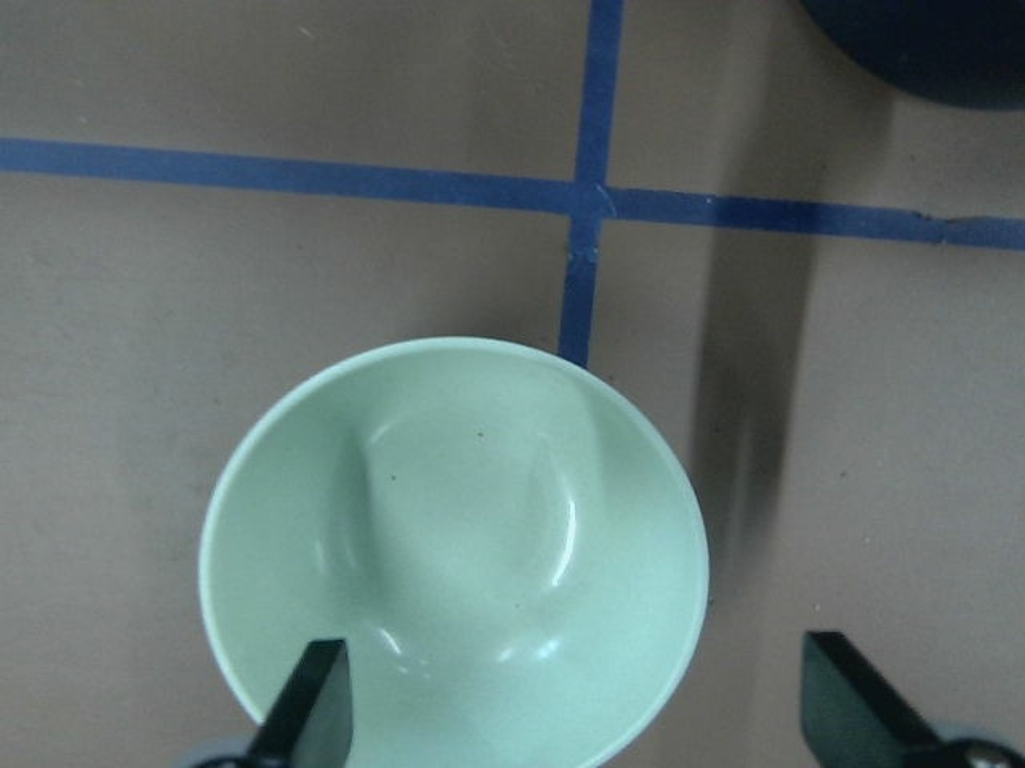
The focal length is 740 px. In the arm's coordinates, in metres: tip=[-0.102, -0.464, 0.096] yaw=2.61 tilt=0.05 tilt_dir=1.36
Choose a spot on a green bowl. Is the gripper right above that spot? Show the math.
Green bowl: pixel (460, 508)
Spot straight below the gripper: (549, 524)
Offset right in the image: about -0.029 m
Offset up in the image: about 0.005 m
Image right, in the arm's axes = (cos(yaw), sin(yaw)) = (cos(2.61), sin(2.61)) = (-0.862, 0.507)
Image up, in the arm's axes = (-sin(yaw), cos(yaw)) = (-0.507, -0.862)
Move = offset right * image right + offset up * image up = -0.029 * (-0.862, 0.507) + 0.005 * (-0.507, -0.862) = (0.022, -0.019) m
Target = tip + move = (-0.102, -0.464) + (0.022, -0.019) = (-0.080, -0.483) m
Distance to move = sqrt(0.022^2 + (-0.019)^2) = 0.029 m
Lined up (within 0.02 m)? 0.029 >= 0.02, so no
